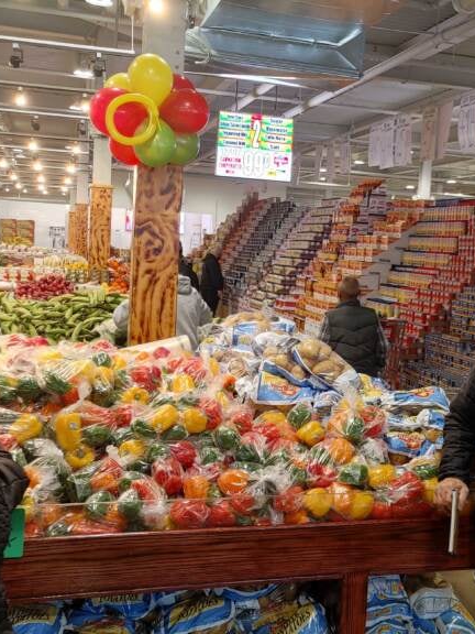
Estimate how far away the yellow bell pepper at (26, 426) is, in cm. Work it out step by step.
Endpoints: (14, 439), (40, 416)
Physical span ≈ 12.0 cm
Span in the image = sqrt((40 - 14)^2 + (439 - 416)^2) = 35 px
Focal length ≈ 770 px
Depth = focal length * physical span / span in the image = 770 * 12.0 / 35 = 264.0 cm
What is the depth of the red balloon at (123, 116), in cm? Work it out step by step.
Endpoints: (89, 111), (146, 111)
Physical span ≈ 34.9 cm
Span in the image = 146 - 89 = 57 px
Depth = focal length * physical span / span in the image = 770 * 34.9 / 57 = 471.5 cm
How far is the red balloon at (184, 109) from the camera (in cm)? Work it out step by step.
Endpoints: (159, 111), (209, 111)
Physical span ≈ 31.4 cm
Span in the image = 209 - 159 = 50 px
Depth = focal length * physical span / span in the image = 770 * 31.4 / 50 = 483.6 cm
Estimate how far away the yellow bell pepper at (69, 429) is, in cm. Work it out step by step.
Endpoints: (67, 412), (67, 450)
Physical span ≈ 13.4 cm
Span in the image = 450 - 412 = 38 px
Depth = focal length * physical span / span in the image = 770 * 13.4 / 38 = 271.5 cm
